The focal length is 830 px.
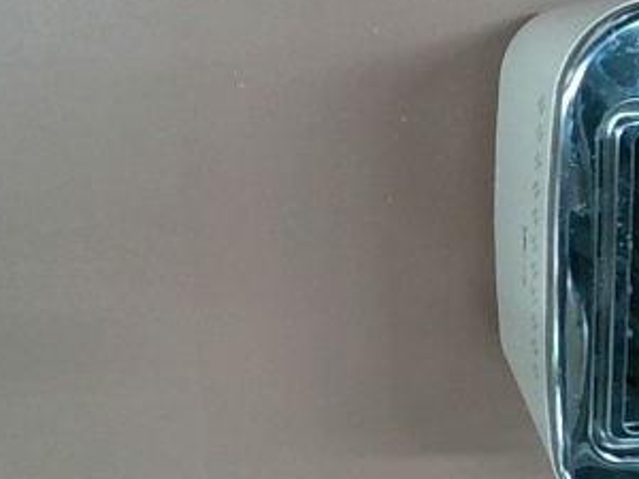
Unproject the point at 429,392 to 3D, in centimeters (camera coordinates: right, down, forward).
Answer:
(7.6, 10.6, 57.0)

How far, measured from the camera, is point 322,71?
1.696 ft

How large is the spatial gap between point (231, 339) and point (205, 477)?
10.7cm

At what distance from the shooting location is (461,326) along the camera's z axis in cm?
55.7

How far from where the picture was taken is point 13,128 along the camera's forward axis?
0.536 meters

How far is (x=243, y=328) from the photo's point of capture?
56.4 centimetres

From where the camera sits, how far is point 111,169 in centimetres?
54.0

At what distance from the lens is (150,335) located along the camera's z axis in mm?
568

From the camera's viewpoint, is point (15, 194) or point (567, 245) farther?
point (15, 194)

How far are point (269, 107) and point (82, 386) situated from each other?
0.235 metres

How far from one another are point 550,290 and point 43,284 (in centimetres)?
34.9

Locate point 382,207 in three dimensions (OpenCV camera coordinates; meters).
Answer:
(0.041, -0.021, 0.538)

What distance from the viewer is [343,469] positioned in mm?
588

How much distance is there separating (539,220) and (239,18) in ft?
0.792

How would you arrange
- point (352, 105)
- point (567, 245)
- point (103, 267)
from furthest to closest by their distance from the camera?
point (103, 267)
point (352, 105)
point (567, 245)

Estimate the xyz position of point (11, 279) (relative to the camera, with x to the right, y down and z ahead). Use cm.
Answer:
(-20.6, 2.7, 56.2)

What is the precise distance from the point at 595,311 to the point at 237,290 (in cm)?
26.3

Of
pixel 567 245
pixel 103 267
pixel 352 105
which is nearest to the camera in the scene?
pixel 567 245

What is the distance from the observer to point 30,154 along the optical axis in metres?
0.540

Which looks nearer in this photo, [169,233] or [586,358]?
[586,358]

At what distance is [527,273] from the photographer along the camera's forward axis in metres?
0.411

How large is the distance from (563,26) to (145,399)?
373 millimetres

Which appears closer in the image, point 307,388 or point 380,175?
point 380,175
